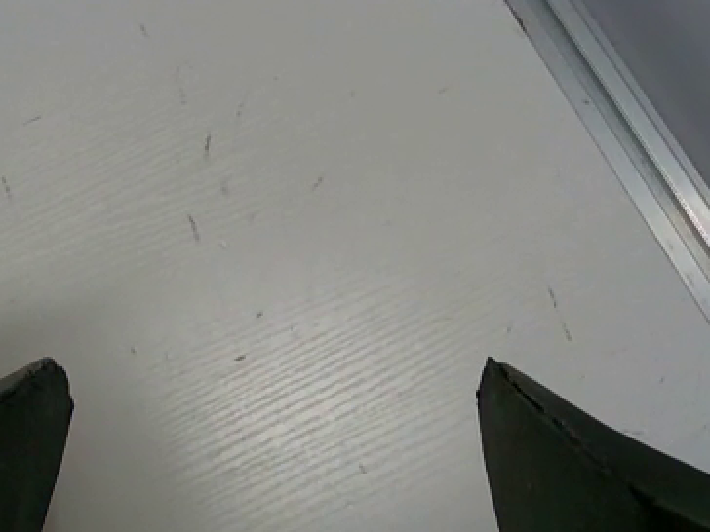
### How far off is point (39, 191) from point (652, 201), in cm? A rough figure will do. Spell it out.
Thirty centimetres.

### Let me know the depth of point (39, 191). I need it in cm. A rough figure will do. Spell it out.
Thirty-eight centimetres.

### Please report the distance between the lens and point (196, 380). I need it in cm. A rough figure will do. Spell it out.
Thirty-four centimetres.

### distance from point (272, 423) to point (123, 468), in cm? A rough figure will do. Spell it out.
Seven centimetres.

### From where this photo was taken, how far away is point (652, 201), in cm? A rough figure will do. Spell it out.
Thirty-six centimetres.

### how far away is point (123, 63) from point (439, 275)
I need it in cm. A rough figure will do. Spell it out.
Twenty centimetres.

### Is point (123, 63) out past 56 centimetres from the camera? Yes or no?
No.

